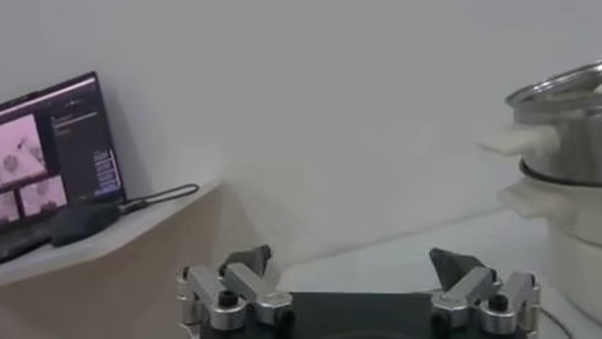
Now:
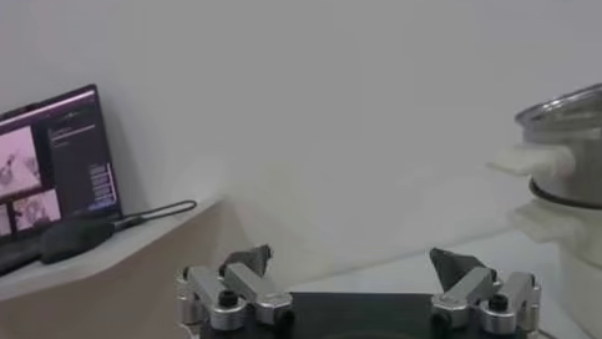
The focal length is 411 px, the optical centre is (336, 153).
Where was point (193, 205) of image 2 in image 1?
[195, 188]
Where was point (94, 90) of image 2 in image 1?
[94, 77]
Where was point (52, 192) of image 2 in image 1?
[58, 178]
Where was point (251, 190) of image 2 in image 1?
[251, 173]
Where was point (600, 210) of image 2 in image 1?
[584, 186]
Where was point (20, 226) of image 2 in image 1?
[28, 211]
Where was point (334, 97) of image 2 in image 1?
[331, 81]
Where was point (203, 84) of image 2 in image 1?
[202, 69]
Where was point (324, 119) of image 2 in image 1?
[322, 102]
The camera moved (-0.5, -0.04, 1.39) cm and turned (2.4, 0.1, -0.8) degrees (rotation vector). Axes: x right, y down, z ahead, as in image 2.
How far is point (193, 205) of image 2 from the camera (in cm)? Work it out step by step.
Match in image 1: (195, 188)
Lens distortion: small
Corrected for the turn = (195, 188) rotated by (-2.4, -0.1, 0.8) degrees = (193, 203)
Shift in y = 203 - 205 = -2 px, too small to triangulate
Estimated depth ≈ 63.7 cm
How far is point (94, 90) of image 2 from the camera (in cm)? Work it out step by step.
Match in image 1: (94, 77)
Lens distortion: small
Corrected for the turn = (94, 77) rotated by (-2.4, -0.1, 0.8) degrees = (96, 91)
Shift in x = 96 - 94 = 2 px, too small to triangulate
Estimated depth ≈ 78.4 cm
